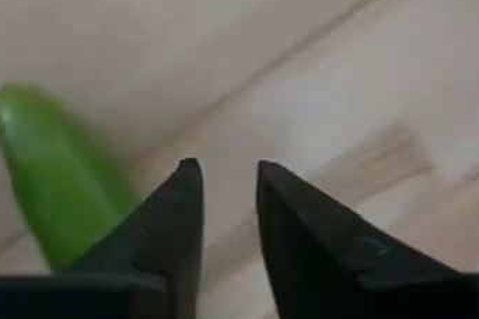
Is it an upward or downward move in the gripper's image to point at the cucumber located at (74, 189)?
Down.
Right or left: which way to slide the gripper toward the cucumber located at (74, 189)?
Left.
